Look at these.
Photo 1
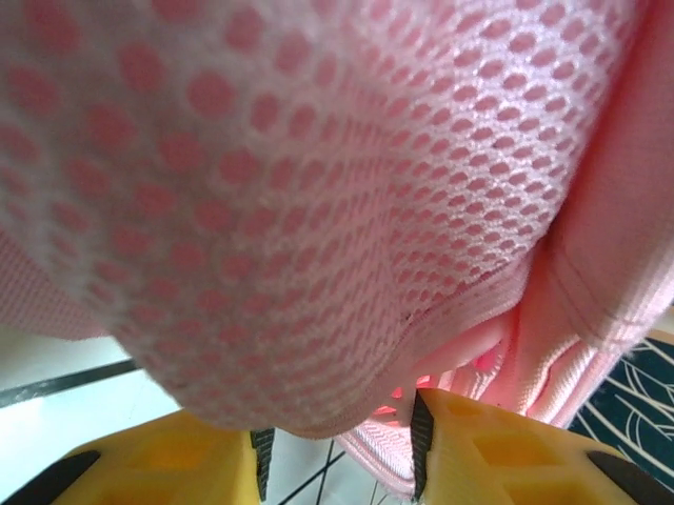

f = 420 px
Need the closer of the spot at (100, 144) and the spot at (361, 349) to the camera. the spot at (100, 144)
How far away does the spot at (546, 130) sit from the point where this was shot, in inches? 2.5 inches
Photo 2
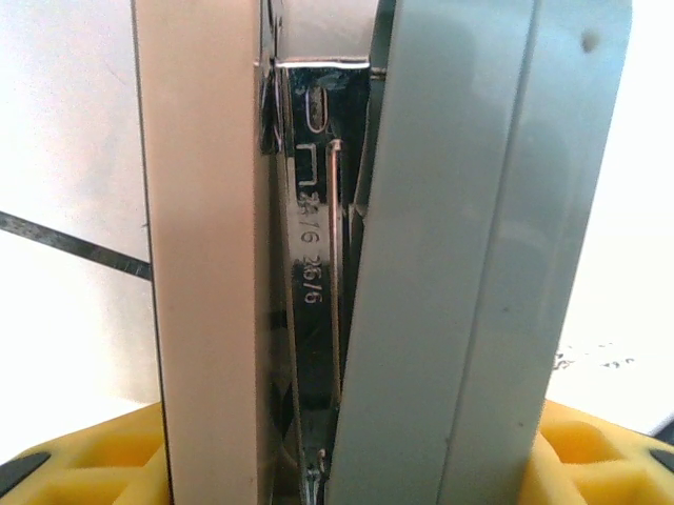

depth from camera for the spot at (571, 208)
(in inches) 1.9 inches
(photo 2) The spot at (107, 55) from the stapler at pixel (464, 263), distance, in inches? 2.9 inches
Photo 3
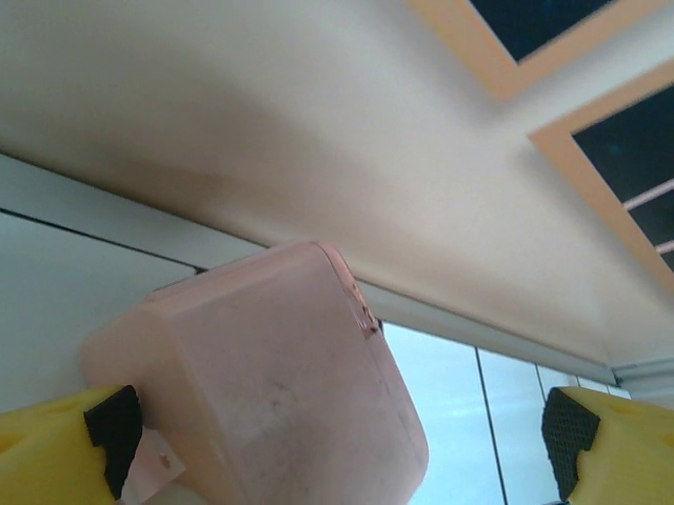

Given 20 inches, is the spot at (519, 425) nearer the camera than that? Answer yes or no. yes
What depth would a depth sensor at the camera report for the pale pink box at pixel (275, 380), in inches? 3.4 inches
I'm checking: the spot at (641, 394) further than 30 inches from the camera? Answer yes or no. no
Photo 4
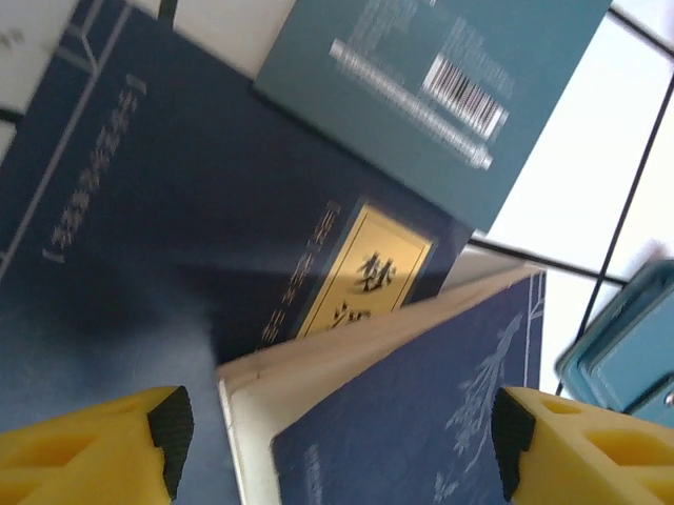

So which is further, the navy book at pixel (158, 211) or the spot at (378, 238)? the spot at (378, 238)
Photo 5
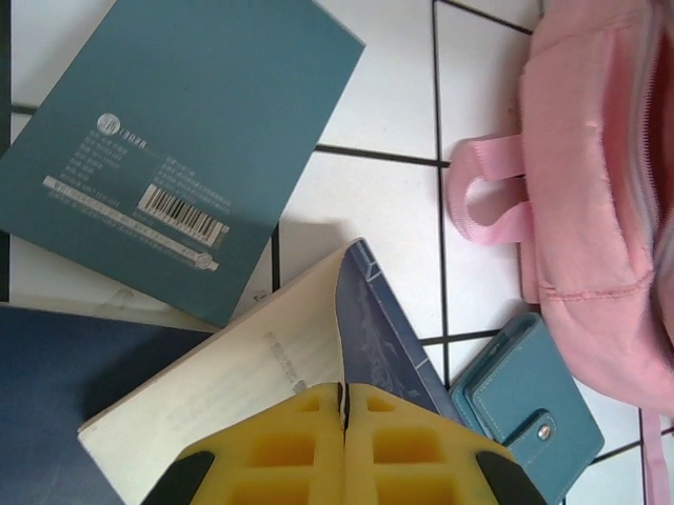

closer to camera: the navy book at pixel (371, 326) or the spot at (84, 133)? the spot at (84, 133)
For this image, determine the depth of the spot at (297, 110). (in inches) 7.2 inches
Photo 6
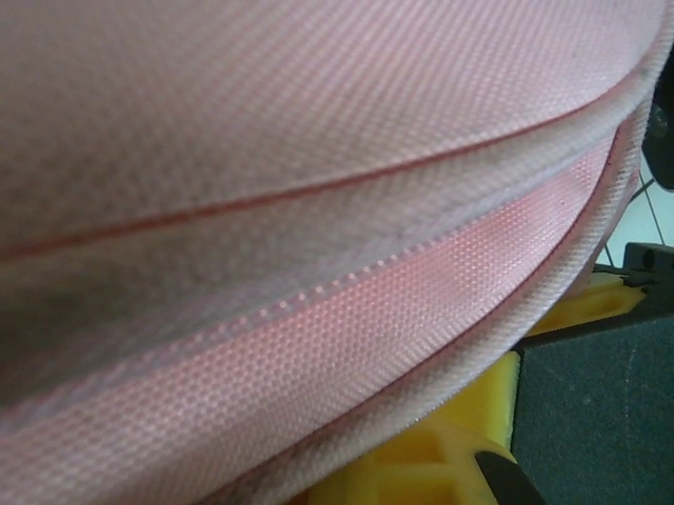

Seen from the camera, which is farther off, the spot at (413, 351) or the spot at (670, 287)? the spot at (670, 287)
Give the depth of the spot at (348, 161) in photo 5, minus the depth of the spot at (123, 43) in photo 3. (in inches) 4.4 inches
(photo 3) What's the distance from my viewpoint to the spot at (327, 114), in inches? 4.9 inches
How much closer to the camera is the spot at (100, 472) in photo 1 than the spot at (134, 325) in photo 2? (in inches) 1.4 inches
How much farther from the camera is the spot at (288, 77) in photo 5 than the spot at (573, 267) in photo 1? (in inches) 4.0 inches
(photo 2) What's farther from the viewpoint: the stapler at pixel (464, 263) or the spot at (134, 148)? the spot at (134, 148)
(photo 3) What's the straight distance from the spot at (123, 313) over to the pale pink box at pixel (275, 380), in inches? 2.5 inches
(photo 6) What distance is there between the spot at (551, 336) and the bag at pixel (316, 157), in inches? 2.5 inches
